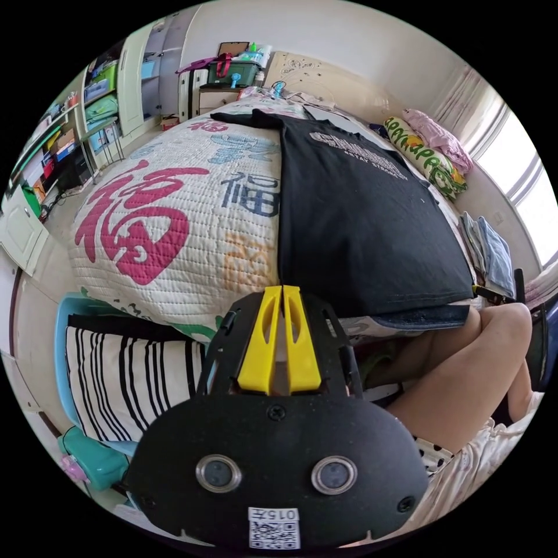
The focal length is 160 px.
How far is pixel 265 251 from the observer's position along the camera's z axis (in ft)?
0.60

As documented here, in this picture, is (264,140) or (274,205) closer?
(274,205)

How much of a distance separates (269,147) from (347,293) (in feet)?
1.12

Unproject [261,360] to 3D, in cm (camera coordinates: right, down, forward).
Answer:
(-0.9, 3.5, 6.9)

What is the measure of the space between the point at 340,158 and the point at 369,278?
32.5 cm

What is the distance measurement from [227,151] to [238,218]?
199mm

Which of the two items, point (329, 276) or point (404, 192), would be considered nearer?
point (329, 276)

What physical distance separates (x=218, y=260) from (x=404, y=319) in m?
0.26

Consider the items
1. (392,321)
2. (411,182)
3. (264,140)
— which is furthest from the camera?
(411,182)

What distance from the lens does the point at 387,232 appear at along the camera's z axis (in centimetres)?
22.1

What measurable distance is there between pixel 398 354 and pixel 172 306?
69.2 cm

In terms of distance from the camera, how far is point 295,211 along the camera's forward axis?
0.20 metres

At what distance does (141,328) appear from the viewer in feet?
0.82

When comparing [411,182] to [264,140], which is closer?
[264,140]

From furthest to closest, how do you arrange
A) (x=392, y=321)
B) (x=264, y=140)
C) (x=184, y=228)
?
(x=264, y=140) > (x=392, y=321) > (x=184, y=228)

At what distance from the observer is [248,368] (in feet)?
0.21

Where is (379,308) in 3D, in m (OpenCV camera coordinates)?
(0.125, 0.032, 0.185)

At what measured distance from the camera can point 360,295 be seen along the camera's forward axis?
0.603ft

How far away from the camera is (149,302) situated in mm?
155

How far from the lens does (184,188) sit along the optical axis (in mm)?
166

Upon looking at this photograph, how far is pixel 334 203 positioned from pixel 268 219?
109 millimetres

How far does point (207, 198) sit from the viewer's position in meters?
0.17

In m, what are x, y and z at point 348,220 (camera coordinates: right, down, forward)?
(0.095, -0.090, 0.209)
